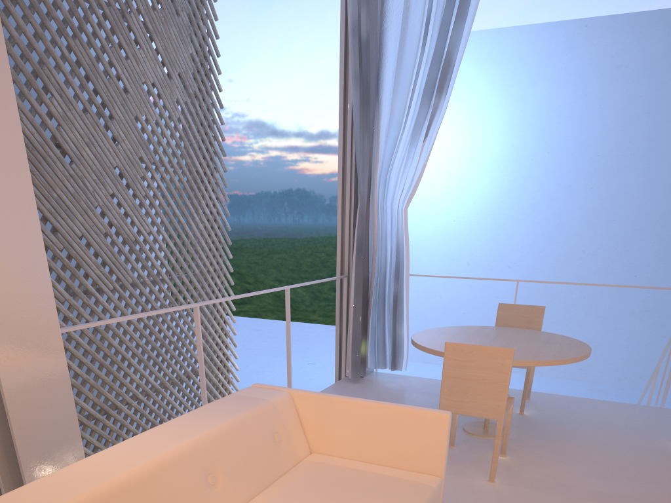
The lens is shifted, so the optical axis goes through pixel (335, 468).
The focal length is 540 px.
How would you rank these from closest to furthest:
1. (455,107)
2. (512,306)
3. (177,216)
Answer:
(512,306) < (177,216) < (455,107)

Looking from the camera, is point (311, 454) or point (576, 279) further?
point (576, 279)

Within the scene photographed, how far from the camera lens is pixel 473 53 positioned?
714 cm

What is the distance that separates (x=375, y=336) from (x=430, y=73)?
1.06 m

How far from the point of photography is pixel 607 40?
6546 mm

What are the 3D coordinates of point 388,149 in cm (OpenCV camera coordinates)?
(23, -135, 229)

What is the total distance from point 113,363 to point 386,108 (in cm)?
232

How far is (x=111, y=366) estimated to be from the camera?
142 inches

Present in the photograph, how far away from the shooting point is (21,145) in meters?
0.96

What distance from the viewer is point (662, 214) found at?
6.95 metres

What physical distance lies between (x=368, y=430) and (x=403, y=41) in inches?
71.9

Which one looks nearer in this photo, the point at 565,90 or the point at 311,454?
the point at 311,454

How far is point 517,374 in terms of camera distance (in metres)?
8.43

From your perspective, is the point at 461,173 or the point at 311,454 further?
the point at 461,173

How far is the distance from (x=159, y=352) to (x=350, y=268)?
1.99 m

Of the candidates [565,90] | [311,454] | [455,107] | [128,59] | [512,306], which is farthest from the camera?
[455,107]

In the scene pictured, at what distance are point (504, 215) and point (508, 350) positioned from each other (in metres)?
7.30

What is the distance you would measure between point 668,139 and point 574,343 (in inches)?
268

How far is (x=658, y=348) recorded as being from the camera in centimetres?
752

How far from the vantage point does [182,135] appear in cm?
388

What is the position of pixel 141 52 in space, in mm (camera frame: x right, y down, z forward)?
(-1214, -2606, 3381)

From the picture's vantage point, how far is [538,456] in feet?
6.03

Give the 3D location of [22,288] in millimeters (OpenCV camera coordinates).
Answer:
(-585, -336, 1008)
